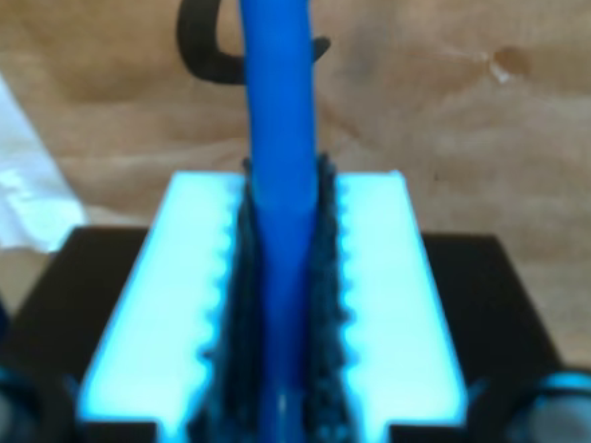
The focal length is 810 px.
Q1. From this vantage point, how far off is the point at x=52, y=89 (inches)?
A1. 12.0 inches.

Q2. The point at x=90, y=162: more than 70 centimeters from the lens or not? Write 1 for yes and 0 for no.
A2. 0

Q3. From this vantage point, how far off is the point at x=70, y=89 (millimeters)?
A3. 305 millimeters.

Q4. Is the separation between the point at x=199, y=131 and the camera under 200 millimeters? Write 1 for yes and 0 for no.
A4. 0

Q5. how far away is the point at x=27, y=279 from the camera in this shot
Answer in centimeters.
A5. 37.8 centimeters.

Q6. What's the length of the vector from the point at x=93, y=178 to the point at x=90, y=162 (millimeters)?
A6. 8 millimeters.

